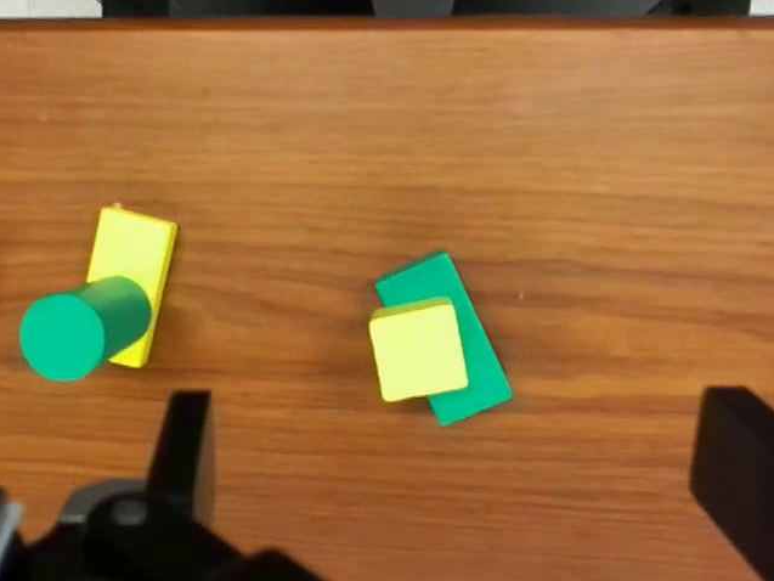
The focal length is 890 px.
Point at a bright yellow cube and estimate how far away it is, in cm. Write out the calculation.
Location: (413, 330)
Endpoints: (409, 304), (426, 395)
Size in the image = sqrt((426 - 409)^2 + (395 - 304)^2) = 93 px
Physical size ≈ 3.2 cm
Distance from the camera = focal length * physical size / size in the image = 890 * 3.2 / 93 = 30.6 cm
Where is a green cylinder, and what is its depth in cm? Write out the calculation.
Location: (90, 321)
Endpoints: (68, 292), (103, 361)
Size in the image = sqrt((103 - 68)^2 + (361 - 292)^2) = 77 px
Physical size ≈ 2.7 cm
Distance from the camera = focal length * physical size / size in the image = 890 * 2.7 / 77 = 31.2 cm
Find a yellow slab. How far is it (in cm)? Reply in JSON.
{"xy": [133, 242], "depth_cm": 36.1}
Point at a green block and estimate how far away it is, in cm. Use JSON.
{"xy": [430, 278], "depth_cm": 33.0}
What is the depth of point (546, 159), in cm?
34.8
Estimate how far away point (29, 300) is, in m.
0.384
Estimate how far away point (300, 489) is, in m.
0.378
